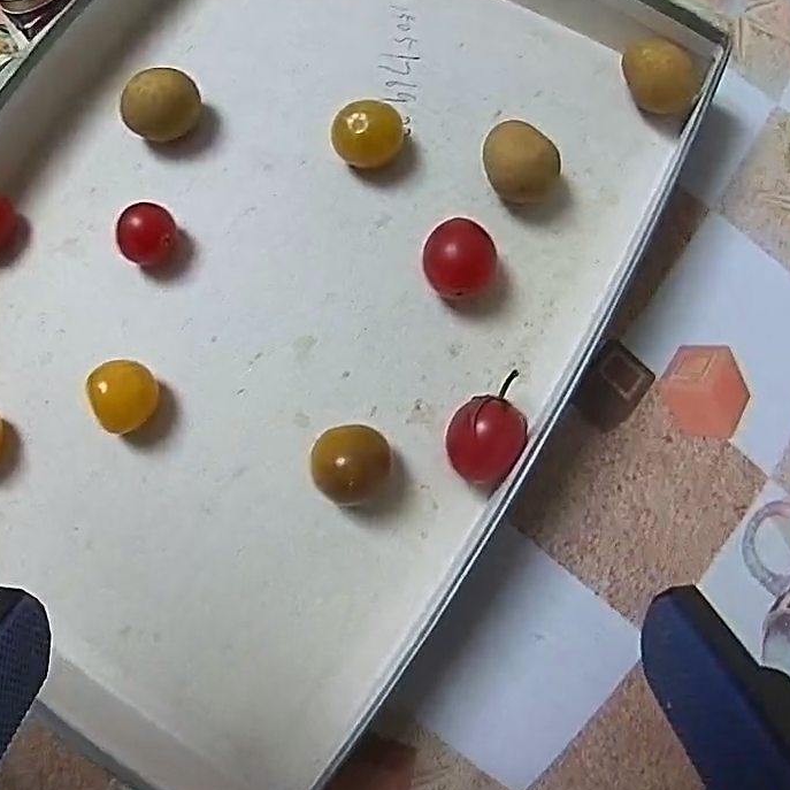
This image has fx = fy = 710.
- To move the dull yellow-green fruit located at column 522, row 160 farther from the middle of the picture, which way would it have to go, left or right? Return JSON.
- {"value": "right"}
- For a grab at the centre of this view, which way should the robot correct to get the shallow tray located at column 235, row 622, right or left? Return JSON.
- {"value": "left"}
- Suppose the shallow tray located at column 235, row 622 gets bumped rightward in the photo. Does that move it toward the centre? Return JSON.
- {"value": "yes"}
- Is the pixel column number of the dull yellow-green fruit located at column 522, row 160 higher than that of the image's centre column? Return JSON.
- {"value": "yes"}
